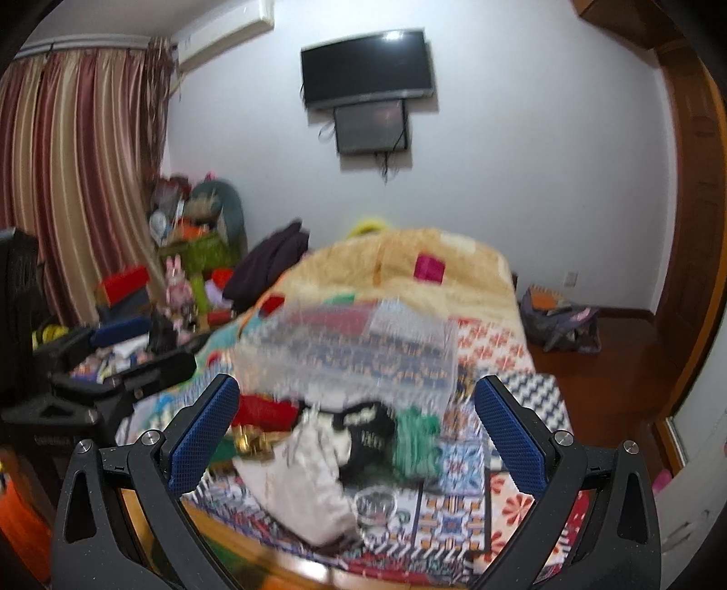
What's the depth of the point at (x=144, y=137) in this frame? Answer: ~1.43 metres
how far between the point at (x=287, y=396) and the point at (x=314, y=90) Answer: ~1.61 metres
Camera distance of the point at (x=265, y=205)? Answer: ~1.75 metres
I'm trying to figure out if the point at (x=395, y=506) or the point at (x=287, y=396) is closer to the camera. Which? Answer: the point at (x=395, y=506)
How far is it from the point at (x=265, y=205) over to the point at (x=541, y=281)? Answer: ~1.85 metres
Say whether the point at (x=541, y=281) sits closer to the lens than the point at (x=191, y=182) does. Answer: yes
